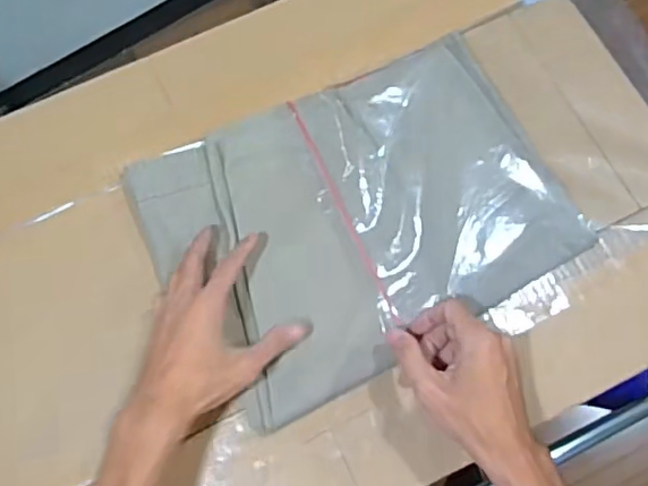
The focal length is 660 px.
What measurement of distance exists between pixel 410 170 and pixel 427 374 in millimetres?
201

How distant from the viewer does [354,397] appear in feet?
1.920

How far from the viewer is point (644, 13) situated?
1877mm

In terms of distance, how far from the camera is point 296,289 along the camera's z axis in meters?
0.604

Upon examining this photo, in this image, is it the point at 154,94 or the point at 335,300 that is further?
the point at 154,94

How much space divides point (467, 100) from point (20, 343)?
48.8cm

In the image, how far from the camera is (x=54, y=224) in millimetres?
672

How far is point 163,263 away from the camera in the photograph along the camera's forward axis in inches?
24.43

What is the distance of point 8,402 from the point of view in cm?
61.5

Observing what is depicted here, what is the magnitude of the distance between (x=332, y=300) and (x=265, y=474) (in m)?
0.161

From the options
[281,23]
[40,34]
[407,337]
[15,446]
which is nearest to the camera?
[407,337]

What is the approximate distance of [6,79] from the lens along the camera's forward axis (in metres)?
1.794

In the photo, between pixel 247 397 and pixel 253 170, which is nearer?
pixel 247 397

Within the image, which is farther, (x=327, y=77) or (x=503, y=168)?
(x=327, y=77)

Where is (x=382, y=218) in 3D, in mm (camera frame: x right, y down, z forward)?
(55, -23, 617)

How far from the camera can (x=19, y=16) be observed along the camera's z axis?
1.730 meters

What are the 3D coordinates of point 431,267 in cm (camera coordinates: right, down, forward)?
(9.8, 2.3, 59.9)

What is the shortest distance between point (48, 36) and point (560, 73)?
1.554m

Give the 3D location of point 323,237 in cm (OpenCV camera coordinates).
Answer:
(0.0, -0.5, 61.6)

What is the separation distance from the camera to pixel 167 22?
192.9 centimetres

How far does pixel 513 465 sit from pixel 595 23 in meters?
0.476

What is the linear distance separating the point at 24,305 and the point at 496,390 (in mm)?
448

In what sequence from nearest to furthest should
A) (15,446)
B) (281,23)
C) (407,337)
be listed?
(407,337) < (15,446) < (281,23)
